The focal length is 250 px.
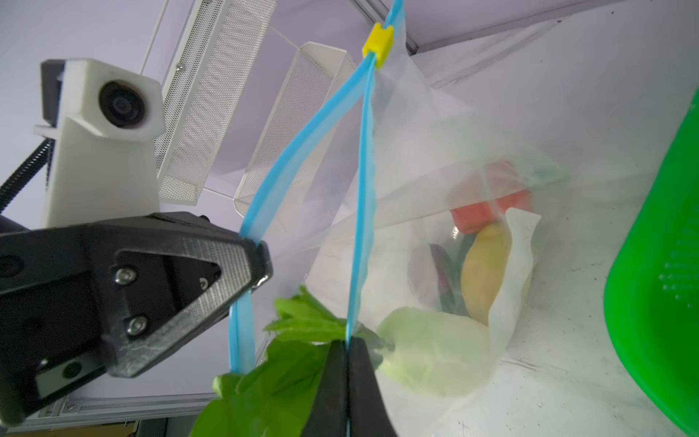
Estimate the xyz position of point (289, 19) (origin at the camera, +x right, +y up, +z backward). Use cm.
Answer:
(-11.0, 35.8, -48.7)

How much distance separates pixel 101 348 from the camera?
0.111 m

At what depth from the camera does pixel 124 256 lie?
0.354 ft

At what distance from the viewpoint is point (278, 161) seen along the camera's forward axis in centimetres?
10.1

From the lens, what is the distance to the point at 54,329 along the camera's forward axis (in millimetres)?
100

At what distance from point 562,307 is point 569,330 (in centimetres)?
2.0

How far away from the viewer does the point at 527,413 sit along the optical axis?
0.237m

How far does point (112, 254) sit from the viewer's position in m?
0.105

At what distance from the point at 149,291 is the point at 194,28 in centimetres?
46.5

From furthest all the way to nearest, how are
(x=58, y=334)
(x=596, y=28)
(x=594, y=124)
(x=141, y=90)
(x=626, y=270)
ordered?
(x=596, y=28) > (x=594, y=124) > (x=626, y=270) > (x=141, y=90) > (x=58, y=334)

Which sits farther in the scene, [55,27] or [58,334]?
[55,27]

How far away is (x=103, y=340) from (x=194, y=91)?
310 mm

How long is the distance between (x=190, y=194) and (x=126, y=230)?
32.4 cm

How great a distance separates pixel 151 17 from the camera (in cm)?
39.6

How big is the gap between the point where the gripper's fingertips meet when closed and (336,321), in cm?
1.2

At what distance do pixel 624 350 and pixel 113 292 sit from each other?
272mm

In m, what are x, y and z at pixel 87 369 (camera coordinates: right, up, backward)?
(-0.115, -0.066, -0.109)

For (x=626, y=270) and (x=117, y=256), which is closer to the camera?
(x=117, y=256)

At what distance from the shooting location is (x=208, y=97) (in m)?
0.344

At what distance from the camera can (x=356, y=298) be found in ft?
0.313

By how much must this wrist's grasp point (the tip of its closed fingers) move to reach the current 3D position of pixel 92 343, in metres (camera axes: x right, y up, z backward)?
(-0.114, -0.006, -0.016)

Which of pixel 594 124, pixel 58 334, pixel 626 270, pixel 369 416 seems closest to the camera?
pixel 369 416

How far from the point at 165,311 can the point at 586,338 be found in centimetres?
33.0

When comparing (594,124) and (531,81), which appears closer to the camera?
(594,124)

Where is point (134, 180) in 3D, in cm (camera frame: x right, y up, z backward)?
(-11.9, 1.6, -13.8)

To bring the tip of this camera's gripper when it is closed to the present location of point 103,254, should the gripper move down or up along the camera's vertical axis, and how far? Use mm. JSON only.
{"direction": "up", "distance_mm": 33}

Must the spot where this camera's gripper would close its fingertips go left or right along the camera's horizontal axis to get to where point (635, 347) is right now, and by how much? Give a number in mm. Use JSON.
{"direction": "right", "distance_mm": 170}
